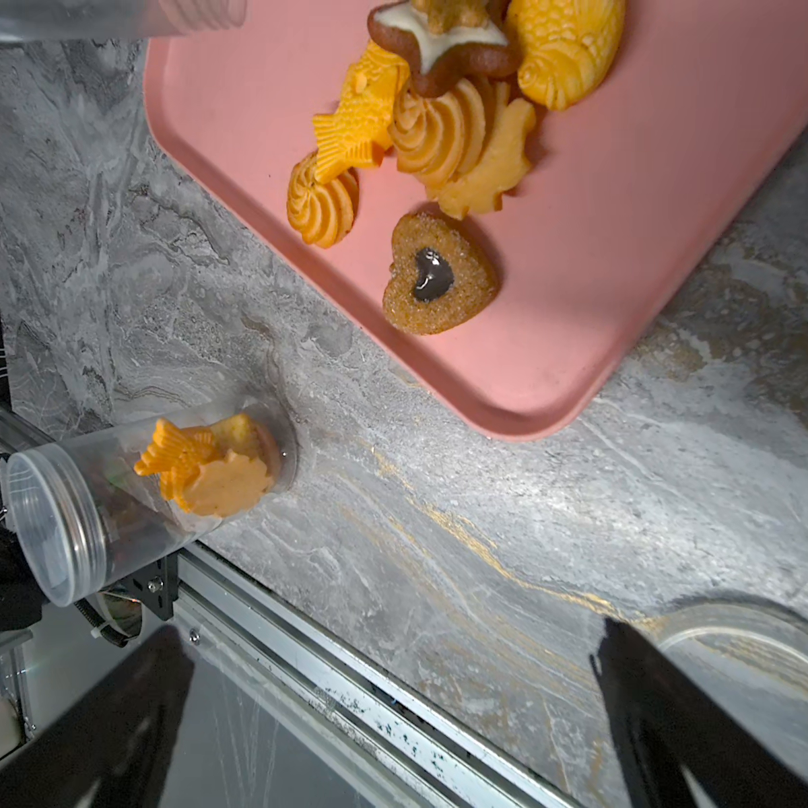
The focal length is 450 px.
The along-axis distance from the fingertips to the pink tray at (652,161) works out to 10 cm.
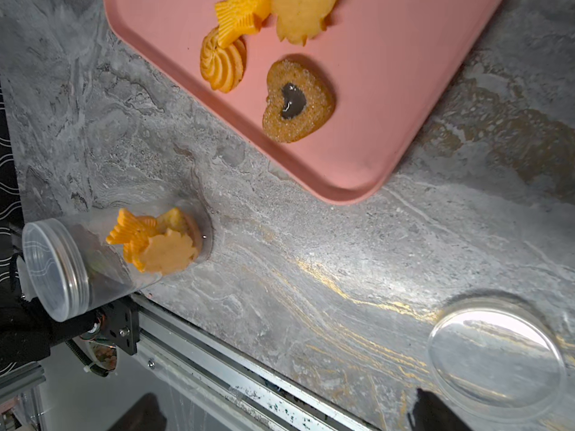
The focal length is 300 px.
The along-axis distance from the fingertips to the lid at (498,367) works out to 6 cm.
